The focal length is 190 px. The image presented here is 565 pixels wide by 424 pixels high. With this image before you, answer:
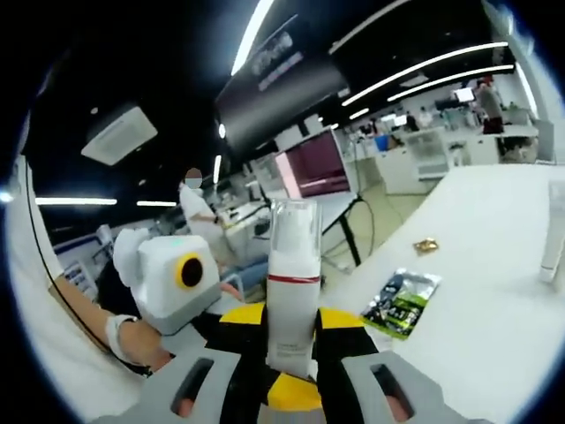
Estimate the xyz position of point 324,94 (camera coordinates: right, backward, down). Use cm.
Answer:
(8.3, -42.3, -34.6)

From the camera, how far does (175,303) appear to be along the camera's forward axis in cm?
10.3

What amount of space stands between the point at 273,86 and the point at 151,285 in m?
0.645

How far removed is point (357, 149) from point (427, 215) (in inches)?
117.06

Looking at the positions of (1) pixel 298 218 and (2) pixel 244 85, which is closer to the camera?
(1) pixel 298 218

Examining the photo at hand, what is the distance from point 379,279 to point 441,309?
177 mm

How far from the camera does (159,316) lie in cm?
9.0

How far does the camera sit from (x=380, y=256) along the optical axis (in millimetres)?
464

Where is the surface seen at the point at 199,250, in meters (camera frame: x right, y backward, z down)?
(-0.071, -0.125, 0.022)

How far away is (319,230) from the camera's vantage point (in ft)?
0.350

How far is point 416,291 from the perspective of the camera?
0.294 metres

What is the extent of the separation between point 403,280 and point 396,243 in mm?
165

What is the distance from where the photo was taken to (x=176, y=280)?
0.342 ft

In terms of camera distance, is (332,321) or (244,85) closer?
(332,321)

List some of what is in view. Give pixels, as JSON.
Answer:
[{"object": "white tube", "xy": [556, 234]}, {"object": "person", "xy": [196, 207]}]

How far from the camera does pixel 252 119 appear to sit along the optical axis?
0.641m

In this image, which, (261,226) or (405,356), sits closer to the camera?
(405,356)

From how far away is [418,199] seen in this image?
7.288 ft
